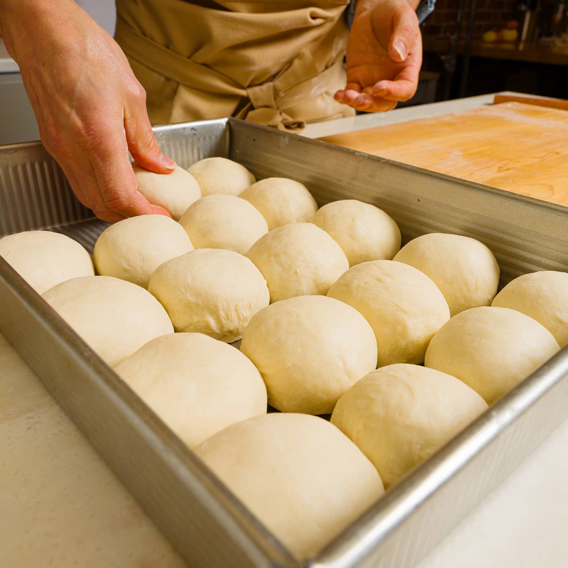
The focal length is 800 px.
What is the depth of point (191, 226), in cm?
45.9
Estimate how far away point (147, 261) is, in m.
0.425
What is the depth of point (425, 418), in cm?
33.2
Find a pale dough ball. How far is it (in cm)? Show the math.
Pixel: (295, 476)
Opposite edges: (210, 438), (367, 508)
Size in pixels = √((367 - 210)² + (508 - 438)²) = 172 px
Physical size ≈ 6.7 cm
Distance = focal length × physical size / size in pixels = 800 × 6.7 / 172 = 31.2 cm
